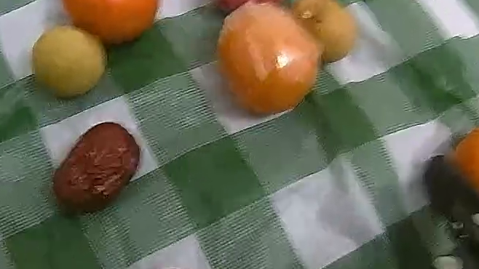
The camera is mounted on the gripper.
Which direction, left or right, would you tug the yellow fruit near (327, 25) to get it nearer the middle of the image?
left

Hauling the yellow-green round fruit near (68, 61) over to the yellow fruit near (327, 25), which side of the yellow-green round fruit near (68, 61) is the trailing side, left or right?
left

